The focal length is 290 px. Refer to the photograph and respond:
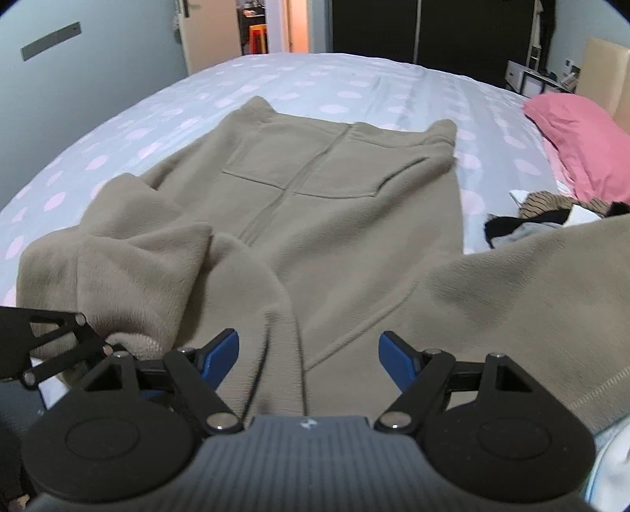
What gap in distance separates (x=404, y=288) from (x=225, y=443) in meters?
0.261

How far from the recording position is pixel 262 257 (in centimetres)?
31.1

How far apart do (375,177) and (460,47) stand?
1980mm

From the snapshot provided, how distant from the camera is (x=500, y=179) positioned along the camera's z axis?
1.577 ft

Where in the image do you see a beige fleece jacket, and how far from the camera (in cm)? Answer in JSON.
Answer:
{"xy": [346, 219], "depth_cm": 35.3}

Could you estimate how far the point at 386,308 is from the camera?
0.271 m

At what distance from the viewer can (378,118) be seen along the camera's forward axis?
0.633 meters

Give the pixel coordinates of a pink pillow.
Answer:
[578,145]

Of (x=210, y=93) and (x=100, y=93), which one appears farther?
(x=100, y=93)

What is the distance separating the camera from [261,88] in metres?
0.808

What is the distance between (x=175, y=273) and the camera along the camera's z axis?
256 millimetres

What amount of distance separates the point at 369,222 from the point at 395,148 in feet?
0.705

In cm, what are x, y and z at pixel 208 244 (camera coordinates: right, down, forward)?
(-11.2, -2.2, 30.0)

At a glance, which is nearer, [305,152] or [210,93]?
[305,152]

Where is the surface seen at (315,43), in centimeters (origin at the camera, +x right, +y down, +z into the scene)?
(1.3, -169.7, 181.1)

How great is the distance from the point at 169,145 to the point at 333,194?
431 mm

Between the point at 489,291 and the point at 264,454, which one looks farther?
the point at 489,291

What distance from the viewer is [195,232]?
29.1 centimetres

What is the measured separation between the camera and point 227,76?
0.971 meters
